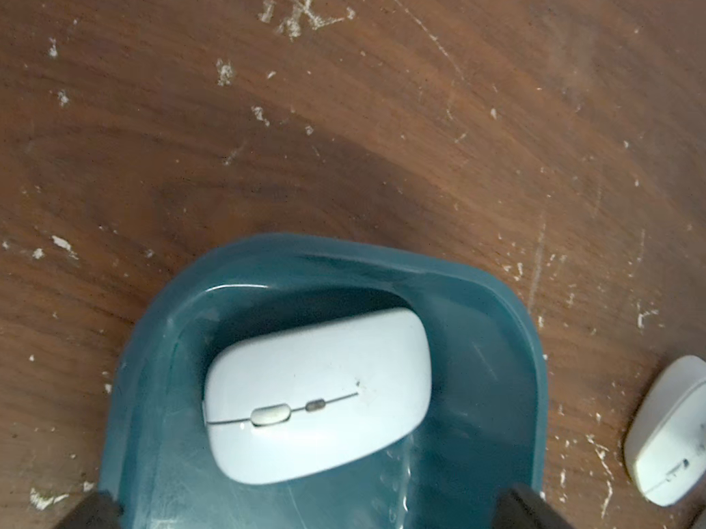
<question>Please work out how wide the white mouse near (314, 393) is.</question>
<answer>Looks like 0.055 meters.</answer>
